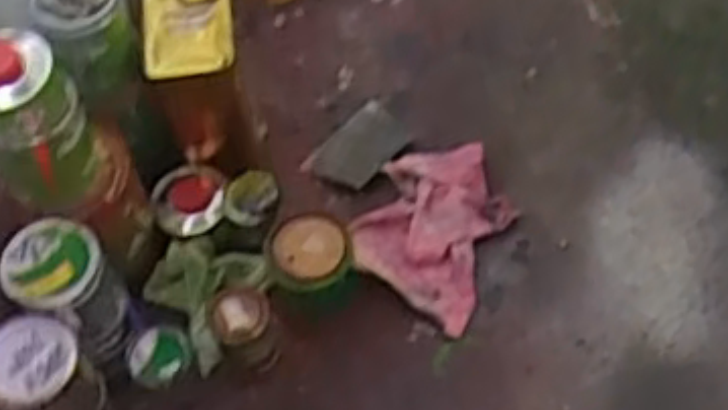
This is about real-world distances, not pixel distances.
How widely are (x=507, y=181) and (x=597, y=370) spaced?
0.959 ft

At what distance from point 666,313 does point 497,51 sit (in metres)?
0.445

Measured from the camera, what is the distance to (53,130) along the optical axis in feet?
4.118

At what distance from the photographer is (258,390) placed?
1419 millimetres

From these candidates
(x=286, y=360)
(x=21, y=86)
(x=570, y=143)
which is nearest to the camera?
(x=21, y=86)

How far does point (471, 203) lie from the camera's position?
153.1cm

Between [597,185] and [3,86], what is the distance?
79.5 centimetres

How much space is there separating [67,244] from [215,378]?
28.2 centimetres

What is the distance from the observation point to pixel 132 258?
4.738 ft

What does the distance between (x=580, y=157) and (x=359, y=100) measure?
12.94 inches

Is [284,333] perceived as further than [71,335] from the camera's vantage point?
Yes

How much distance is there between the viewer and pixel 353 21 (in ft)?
5.959

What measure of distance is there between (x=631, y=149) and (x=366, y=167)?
1.249 ft

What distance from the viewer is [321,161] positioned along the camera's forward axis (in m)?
1.595

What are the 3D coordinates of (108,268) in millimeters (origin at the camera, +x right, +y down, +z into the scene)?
(-281, 71, 1270)

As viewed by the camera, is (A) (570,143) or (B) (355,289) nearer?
(B) (355,289)

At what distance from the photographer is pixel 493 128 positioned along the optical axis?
1581mm

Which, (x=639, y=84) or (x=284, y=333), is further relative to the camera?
(x=639, y=84)

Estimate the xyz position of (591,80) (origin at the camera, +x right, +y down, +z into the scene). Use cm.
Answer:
(33.7, -18.5, 167.2)

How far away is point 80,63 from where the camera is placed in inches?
55.15

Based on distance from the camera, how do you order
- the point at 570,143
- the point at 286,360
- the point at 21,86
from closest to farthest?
the point at 21,86
the point at 286,360
the point at 570,143

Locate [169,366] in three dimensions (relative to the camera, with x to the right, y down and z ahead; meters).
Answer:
(-0.225, 0.187, 1.330)

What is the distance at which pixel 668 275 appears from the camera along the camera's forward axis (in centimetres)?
149.2
